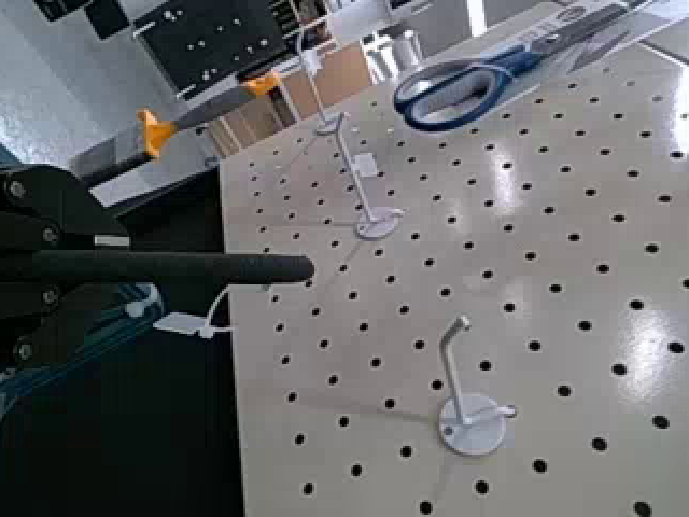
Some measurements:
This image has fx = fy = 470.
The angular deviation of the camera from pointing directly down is 46 deg.
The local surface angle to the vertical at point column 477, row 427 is 87 deg.
